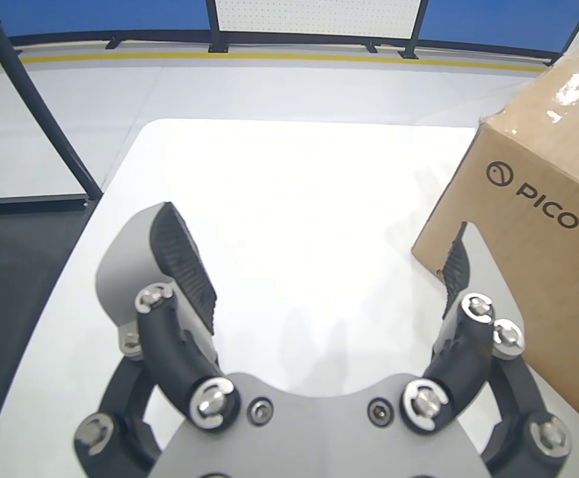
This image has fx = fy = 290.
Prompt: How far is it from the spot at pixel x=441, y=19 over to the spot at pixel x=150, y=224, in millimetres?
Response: 2810 mm

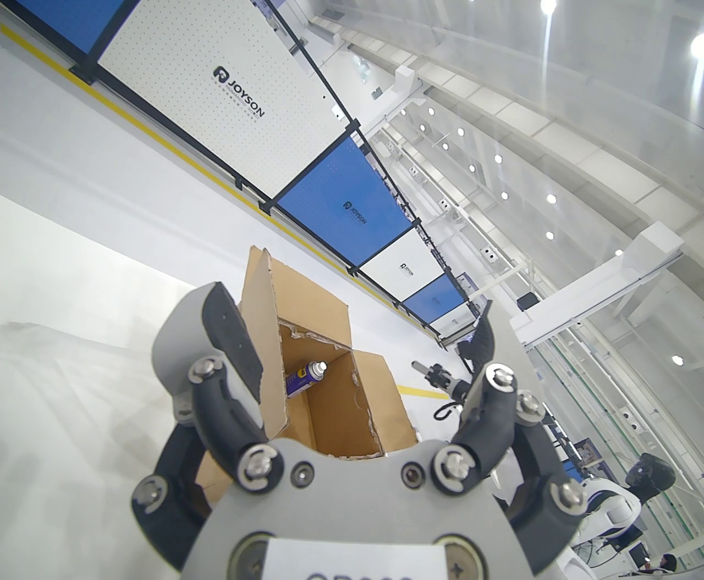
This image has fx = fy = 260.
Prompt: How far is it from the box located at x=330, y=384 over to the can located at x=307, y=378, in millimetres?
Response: 78 mm

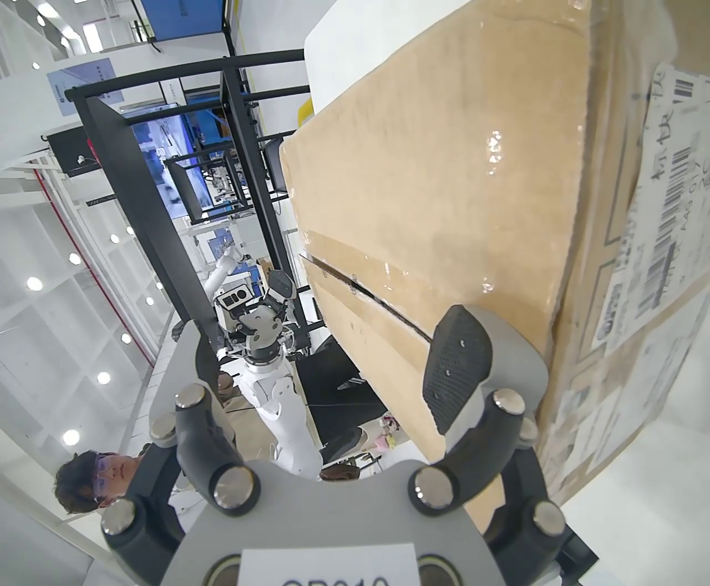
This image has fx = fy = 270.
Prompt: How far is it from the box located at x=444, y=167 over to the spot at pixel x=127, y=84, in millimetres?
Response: 751 mm

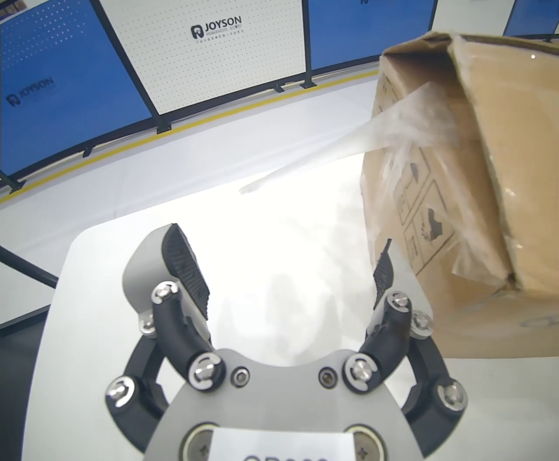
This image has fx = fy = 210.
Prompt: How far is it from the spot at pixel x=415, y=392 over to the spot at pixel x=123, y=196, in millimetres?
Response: 1862 mm

